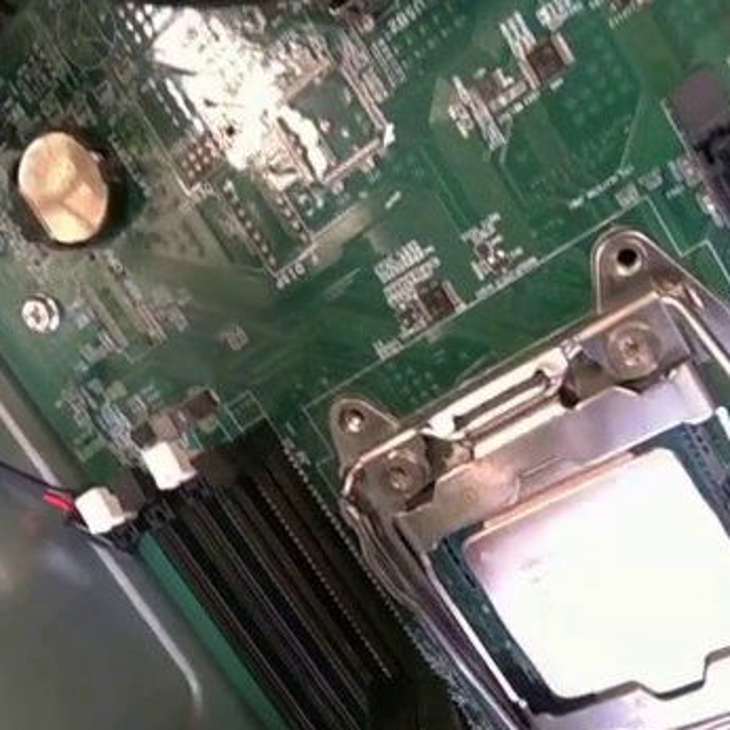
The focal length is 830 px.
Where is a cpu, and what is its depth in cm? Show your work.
Position in the image: (646, 574)
Opposite edges: (517, 645), (726, 532)
Size in the image = √((726 - 517)² + (645 - 532)²) = 238 px
True size ≈ 4.3 cm
Distance from the camera = focal length × true size / size in the image = 830 × 4.3 / 238 = 15.0 cm
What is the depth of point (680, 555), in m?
0.142
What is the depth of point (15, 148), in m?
0.163
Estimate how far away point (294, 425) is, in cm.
16.6
